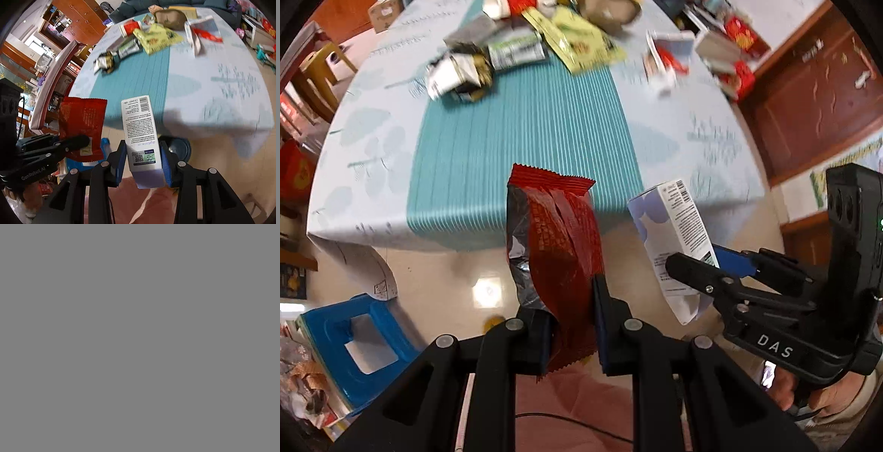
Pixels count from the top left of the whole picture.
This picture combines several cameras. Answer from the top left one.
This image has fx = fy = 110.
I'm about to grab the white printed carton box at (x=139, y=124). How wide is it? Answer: 3.2 cm, roughly.
